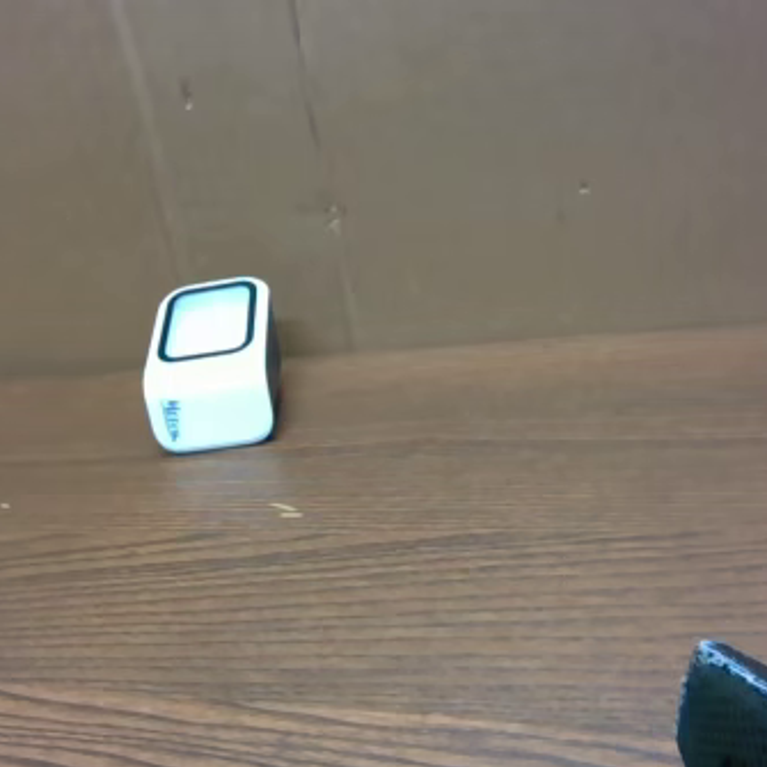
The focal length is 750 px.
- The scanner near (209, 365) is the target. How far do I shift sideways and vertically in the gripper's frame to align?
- left: 7.8 cm / down: 11.9 cm
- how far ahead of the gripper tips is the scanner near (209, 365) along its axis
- roughly 41.9 cm
